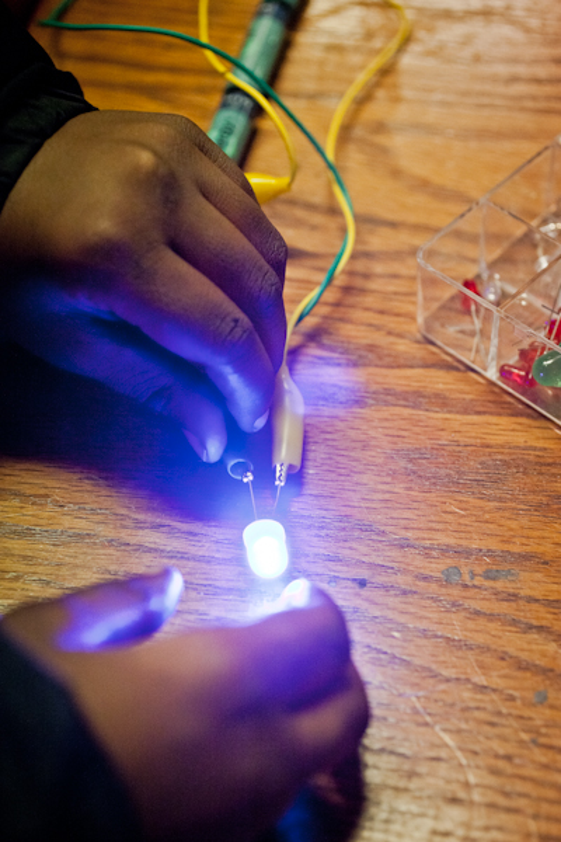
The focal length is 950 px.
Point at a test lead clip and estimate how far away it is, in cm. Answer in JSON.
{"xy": [286, 427], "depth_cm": 22.9}
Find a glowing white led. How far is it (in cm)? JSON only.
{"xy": [267, 548], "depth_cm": 21.3}
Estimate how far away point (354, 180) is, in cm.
28.4
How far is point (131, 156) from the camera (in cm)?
22.0
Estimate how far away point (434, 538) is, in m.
0.218
